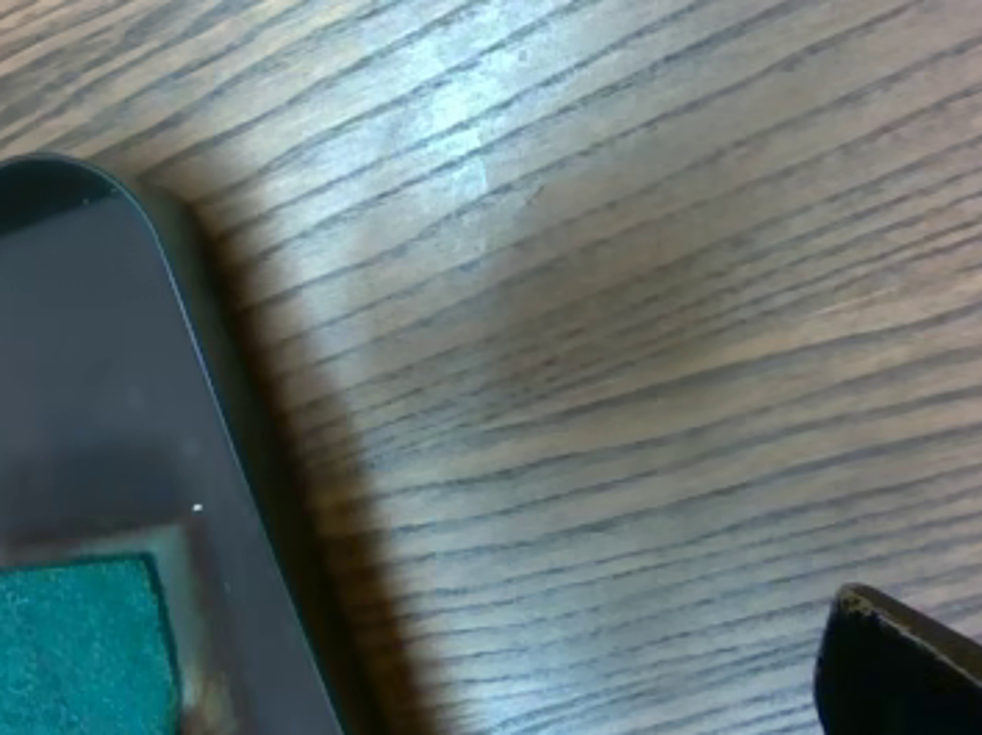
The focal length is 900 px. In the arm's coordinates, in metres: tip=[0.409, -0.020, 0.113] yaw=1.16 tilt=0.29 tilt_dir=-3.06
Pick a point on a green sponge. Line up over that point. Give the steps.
Green sponge: at (62, 625)
Where the gripper would land: (456, 367)
Gap right in the image ≈ -0.087 m
Gap up in the image ≈ -0.059 m
Image right, in the arm's axes = (cos(yaw), sin(yaw)) = (cos(1.16), sin(1.16)) = (0.399, 0.917)
Image up, in the arm's axes = (-sin(yaw), cos(yaw)) = (-0.917, 0.399)
Move = gap right × image right + gap up × image up = -0.087 × (0.399, 0.917) + (-0.059) × (-0.917, 0.399) = (0.019, -0.103) m
New position = tip + move = (0.409, -0.020) + (0.019, -0.103) = (0.428, -0.123) m
Length of the move = √(0.019² + (-0.103)²) = 0.105 m
Already lined up (within 0.02 m)? 0.105 ≥ 0.02, so no
